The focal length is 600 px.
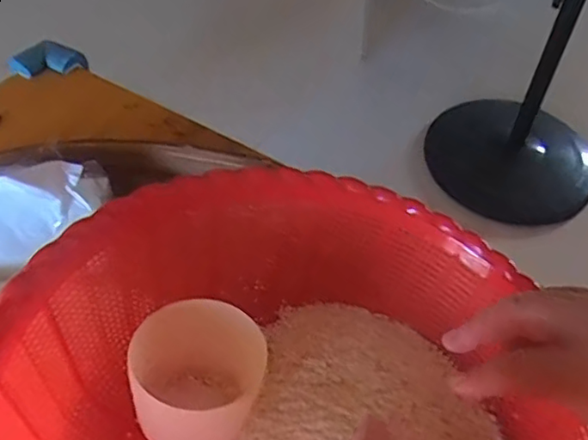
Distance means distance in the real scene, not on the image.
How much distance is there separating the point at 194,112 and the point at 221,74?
17.8cm

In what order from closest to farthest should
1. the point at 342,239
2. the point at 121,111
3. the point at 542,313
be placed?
the point at 542,313, the point at 342,239, the point at 121,111

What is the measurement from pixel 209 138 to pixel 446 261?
33.4cm

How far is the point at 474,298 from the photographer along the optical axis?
17.39 inches

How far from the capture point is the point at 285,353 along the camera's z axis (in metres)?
0.452

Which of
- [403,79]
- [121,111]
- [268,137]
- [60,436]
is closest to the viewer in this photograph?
[60,436]

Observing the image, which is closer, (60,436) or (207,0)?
(60,436)

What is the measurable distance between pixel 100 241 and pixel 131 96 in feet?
1.248

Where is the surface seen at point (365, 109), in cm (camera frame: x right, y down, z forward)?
(25.0, -38.4, 207.9)

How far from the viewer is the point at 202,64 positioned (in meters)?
2.020

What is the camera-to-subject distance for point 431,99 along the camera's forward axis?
77.86 inches

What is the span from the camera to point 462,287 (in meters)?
0.444

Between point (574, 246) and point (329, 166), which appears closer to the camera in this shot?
point (574, 246)

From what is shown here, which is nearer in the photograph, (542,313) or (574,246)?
(542,313)

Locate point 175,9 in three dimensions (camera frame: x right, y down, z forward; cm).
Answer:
(-34.9, -62.3, 180.2)

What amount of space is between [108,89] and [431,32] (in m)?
1.270

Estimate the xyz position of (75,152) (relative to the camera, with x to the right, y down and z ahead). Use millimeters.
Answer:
(-202, -63, 574)

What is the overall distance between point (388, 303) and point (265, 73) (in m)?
1.656

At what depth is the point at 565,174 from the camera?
1.705 m

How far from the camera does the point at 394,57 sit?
73.62 inches

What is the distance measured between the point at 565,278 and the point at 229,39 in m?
1.270

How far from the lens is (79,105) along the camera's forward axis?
70.1 centimetres

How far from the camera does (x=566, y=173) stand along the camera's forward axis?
171.1 centimetres
